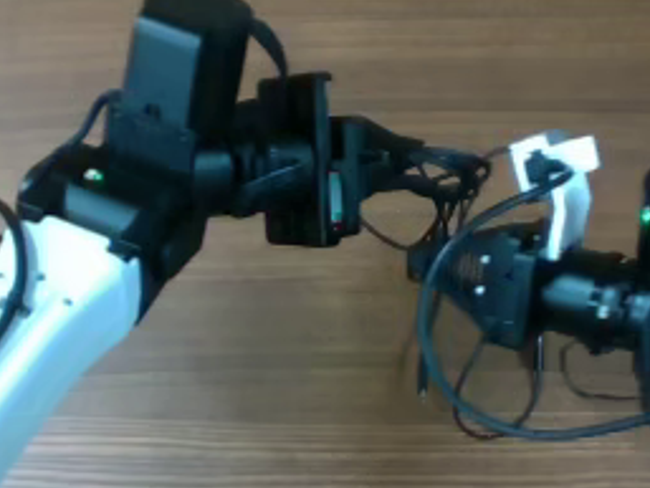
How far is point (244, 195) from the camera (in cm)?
65.2
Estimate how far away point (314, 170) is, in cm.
67.0
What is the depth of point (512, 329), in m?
0.71
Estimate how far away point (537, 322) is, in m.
0.73
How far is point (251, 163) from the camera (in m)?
0.65
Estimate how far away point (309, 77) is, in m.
0.66
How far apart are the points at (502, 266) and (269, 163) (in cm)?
17.5
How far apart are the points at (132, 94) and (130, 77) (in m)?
0.009
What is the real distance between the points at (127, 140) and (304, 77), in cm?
12.5
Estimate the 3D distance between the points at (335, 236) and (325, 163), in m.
0.05
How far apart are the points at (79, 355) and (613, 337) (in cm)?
34.3
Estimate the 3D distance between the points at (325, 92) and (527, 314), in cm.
18.4
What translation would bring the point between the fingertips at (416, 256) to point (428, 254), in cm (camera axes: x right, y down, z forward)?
0.7, -0.1, -1.3
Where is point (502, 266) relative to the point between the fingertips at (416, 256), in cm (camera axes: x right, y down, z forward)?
5.0, 1.0, -5.5
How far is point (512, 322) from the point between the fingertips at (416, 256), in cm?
10.3
